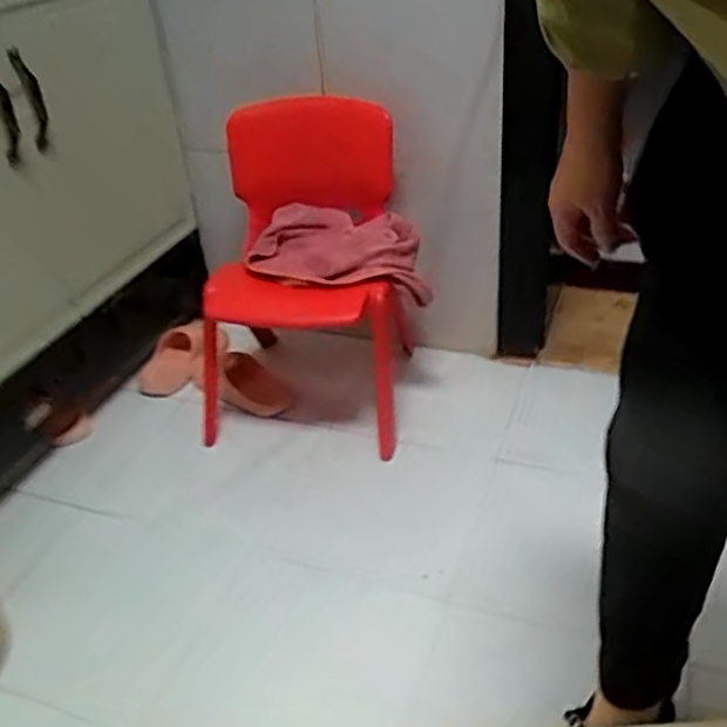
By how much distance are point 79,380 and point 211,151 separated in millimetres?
482

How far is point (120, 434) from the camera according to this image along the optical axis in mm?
1339

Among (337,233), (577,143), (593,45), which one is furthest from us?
(337,233)

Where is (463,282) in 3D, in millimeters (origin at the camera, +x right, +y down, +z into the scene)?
(181, -148, 1378)

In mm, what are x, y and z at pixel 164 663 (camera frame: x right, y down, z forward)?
(-268, 404, 1027)

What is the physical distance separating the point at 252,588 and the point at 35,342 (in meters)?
0.488

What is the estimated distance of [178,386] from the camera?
1480mm

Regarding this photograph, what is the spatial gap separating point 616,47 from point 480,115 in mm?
852

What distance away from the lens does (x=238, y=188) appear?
1.301 metres

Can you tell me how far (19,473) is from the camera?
121.9 cm

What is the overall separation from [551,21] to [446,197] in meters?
0.808

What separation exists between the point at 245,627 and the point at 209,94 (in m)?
0.900

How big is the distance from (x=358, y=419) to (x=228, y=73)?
26.39 inches

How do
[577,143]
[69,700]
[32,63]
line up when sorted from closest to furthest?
1. [577,143]
2. [69,700]
3. [32,63]

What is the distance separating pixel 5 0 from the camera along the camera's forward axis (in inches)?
40.99

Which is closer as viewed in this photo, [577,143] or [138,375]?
[577,143]

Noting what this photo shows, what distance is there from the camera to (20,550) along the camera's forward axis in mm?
1049

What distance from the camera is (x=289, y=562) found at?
1142 millimetres

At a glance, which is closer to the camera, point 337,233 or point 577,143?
point 577,143

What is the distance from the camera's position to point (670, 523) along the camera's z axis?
651 mm

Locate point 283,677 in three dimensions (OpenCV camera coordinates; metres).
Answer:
(-0.109, 0.425, 1.033)

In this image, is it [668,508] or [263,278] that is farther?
[263,278]

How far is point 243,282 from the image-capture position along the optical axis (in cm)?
123.0
